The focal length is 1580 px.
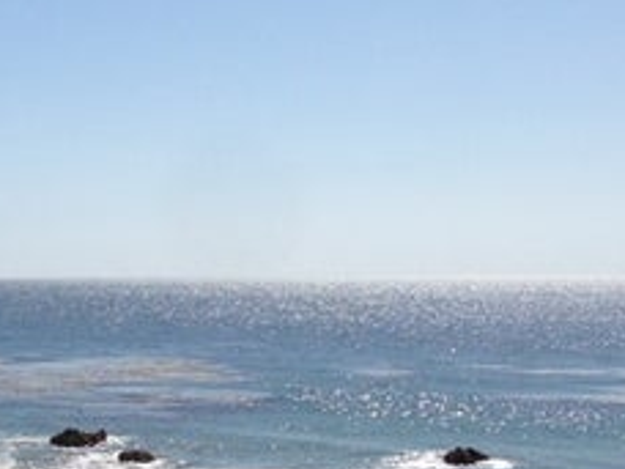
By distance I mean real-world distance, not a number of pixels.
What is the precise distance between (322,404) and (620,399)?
13690 millimetres

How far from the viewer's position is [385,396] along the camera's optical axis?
245 ft

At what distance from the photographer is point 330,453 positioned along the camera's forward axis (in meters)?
51.9

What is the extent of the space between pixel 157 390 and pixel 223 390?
315cm

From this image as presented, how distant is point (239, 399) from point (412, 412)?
26.9 ft

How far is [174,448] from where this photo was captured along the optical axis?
52.5 m

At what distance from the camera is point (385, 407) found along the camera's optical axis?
6945 cm

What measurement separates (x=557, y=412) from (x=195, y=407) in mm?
14898

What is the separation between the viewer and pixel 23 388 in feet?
245

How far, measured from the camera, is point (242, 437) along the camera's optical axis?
55521mm

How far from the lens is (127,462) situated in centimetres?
4855

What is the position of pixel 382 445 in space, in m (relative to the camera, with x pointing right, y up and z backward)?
(2.35, -7.23, -54.81)

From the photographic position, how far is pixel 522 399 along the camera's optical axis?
73132mm

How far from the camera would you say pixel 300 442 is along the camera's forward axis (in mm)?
54374

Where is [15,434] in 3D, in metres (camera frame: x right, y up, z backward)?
(-10.61, -7.18, -55.74)

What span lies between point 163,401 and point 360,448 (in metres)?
17.5

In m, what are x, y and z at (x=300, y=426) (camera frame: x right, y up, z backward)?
(-0.49, -7.21, -59.76)
